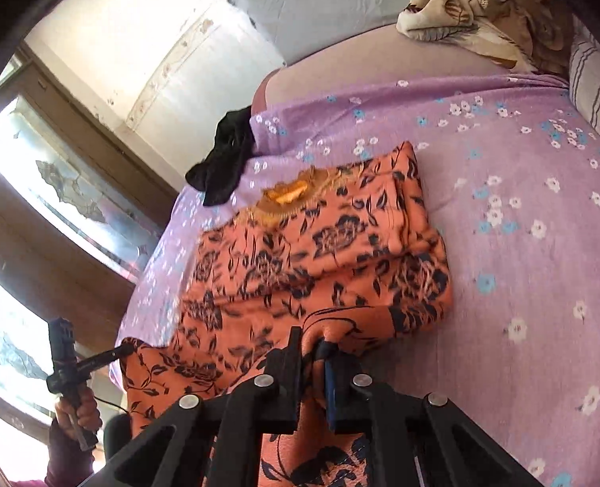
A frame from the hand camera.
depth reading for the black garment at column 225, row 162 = 26.9 inches.
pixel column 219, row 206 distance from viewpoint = 26.1 inches.
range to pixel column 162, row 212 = 49.1 inches.
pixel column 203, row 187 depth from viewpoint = 28.4 inches.
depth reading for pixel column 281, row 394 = 2.8 inches.
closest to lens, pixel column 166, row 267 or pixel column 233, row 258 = Pixel column 233, row 258.
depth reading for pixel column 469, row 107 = 13.0 inches.
